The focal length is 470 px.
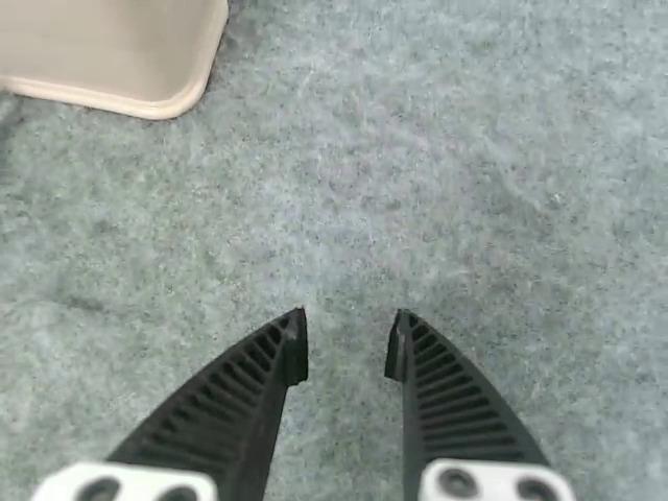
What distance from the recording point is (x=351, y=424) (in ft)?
0.510

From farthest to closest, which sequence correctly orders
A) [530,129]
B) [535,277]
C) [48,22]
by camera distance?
[530,129] > [535,277] > [48,22]

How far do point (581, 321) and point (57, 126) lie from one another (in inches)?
8.33

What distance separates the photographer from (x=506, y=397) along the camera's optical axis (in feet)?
0.525

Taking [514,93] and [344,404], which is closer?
[344,404]

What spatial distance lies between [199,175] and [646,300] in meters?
0.172

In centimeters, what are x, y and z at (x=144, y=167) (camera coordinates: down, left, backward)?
(-3.0, 7.2, -18.4)

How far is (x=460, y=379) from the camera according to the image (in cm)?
10.7

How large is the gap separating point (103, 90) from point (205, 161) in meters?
0.047

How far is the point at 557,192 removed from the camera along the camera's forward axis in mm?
186

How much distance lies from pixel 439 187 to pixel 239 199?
3.06 inches

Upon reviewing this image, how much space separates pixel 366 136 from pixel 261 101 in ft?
0.151

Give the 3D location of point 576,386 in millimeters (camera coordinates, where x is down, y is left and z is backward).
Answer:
(48, -84, -162)

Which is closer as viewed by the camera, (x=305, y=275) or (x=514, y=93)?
(x=305, y=275)

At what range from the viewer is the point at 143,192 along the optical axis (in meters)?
0.181

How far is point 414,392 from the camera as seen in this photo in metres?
0.104

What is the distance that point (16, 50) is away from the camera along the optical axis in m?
0.167

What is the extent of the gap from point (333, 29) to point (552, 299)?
144mm

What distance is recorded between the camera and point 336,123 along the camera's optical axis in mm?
194

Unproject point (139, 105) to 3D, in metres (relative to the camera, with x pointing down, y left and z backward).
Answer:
(-0.055, 0.075, -0.187)

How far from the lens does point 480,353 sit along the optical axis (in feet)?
0.540

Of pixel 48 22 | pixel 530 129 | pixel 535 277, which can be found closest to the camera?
pixel 48 22

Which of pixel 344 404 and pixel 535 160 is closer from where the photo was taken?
pixel 344 404
